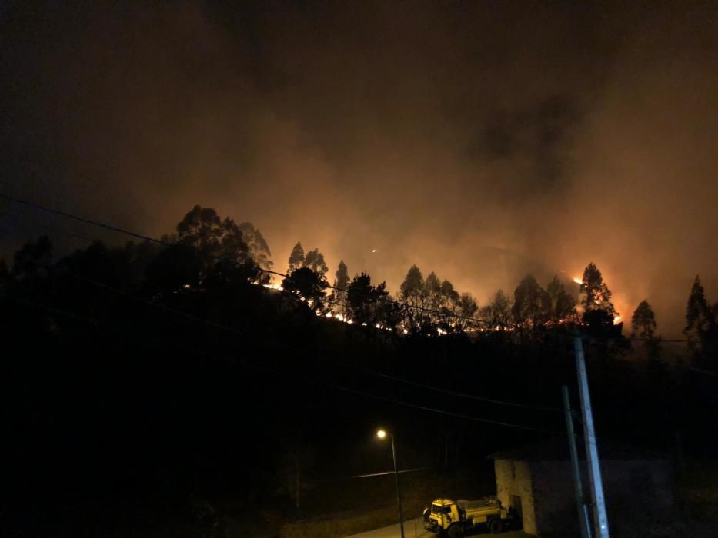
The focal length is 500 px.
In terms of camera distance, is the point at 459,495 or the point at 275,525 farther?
the point at 459,495

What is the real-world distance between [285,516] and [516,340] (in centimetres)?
3023

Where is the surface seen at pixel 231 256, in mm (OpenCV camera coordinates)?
(-11867, -1180, 46031)

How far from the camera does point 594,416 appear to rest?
46781 millimetres

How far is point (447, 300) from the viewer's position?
53594 millimetres

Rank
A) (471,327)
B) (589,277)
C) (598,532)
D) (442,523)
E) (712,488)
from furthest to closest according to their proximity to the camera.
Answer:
(589,277) → (471,327) → (712,488) → (442,523) → (598,532)

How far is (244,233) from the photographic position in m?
54.8

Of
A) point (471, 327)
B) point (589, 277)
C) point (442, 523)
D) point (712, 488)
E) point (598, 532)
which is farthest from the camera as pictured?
point (589, 277)

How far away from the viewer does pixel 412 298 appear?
2023 inches

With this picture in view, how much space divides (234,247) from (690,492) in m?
41.5

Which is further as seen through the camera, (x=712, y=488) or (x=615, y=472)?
(x=712, y=488)

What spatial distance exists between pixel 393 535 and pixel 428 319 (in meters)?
22.1

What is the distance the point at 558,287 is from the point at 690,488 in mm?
35326

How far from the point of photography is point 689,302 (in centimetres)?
6172

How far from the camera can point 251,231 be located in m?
55.7

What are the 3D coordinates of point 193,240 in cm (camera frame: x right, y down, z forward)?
(-1542, -269, 4619)

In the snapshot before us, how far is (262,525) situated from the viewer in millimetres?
26469

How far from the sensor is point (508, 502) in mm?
28250

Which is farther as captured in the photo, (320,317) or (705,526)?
(320,317)

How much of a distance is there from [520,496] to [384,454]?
1197 centimetres

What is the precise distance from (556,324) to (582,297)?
15664 millimetres

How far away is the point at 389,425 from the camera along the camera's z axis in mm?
36844

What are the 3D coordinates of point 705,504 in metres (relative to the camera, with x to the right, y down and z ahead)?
(21.54, 14.67, 30.83)
